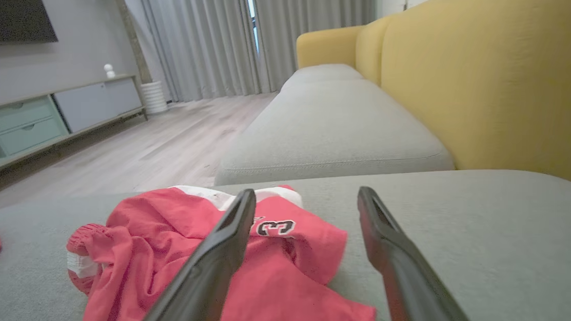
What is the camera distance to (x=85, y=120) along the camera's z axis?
85.27 inches

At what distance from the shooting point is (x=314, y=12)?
3.169 meters

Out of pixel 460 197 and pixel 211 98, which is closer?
pixel 460 197

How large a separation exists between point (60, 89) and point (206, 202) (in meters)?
2.385

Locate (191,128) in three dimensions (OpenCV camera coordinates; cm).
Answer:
(-82.5, -27.4, 230.3)

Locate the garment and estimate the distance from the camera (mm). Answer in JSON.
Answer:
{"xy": [292, 279], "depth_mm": 180}

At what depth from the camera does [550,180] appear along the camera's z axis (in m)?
0.328

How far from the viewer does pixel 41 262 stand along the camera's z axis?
296mm

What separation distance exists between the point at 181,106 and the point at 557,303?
12.162ft

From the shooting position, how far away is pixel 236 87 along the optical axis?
367.4 cm

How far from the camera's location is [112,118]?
2.421m

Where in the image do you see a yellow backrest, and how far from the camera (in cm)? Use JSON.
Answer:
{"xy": [487, 73], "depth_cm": 44.4}

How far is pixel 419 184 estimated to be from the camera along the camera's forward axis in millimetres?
349

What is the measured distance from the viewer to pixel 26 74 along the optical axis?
2.082 metres

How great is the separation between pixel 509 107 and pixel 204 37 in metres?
3.703

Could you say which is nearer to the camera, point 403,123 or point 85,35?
point 403,123

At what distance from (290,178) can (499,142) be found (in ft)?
1.359

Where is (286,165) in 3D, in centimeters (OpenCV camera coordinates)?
(0.2, 1.1, 56.1)

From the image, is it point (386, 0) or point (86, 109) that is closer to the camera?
point (86, 109)
